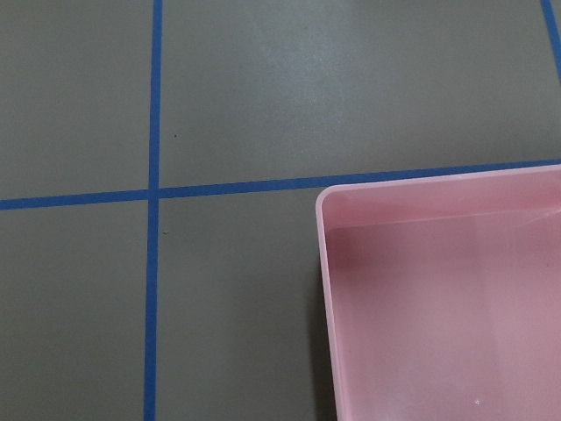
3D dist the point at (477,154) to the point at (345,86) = 14.2 centimetres
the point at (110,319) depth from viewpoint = 36.3 centimetres
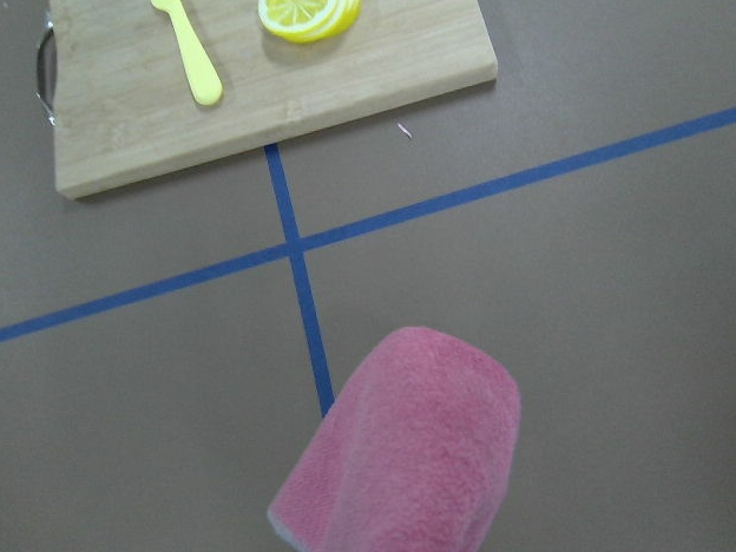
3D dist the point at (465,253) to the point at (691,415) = 15.8 centimetres
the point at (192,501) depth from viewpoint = 33.9 centimetres
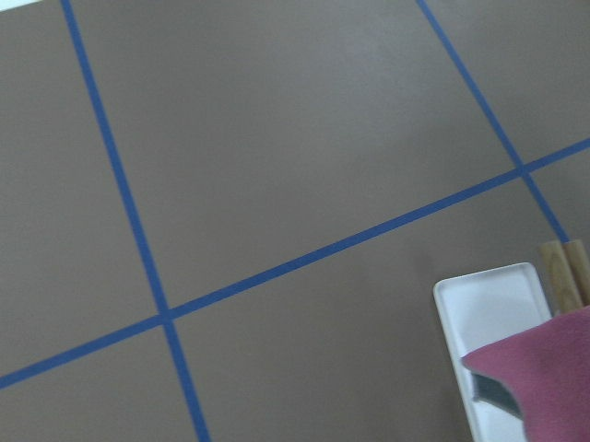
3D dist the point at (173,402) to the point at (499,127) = 44.2 centimetres
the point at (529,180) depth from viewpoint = 46.7 centimetres
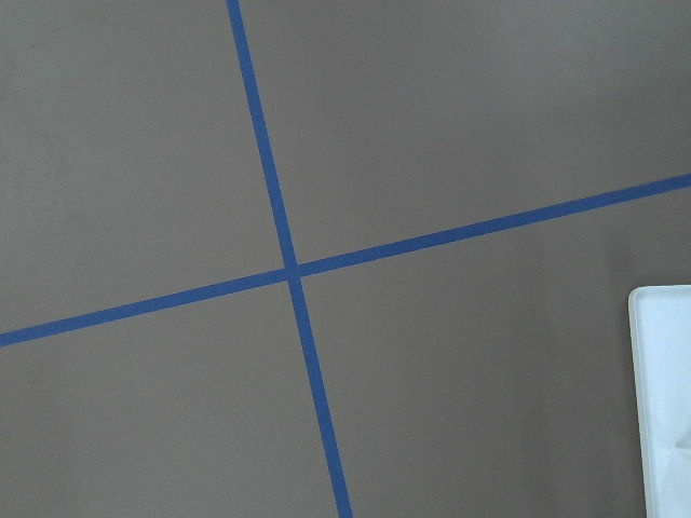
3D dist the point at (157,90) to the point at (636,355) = 42.7 centimetres
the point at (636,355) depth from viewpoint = 37.2 centimetres
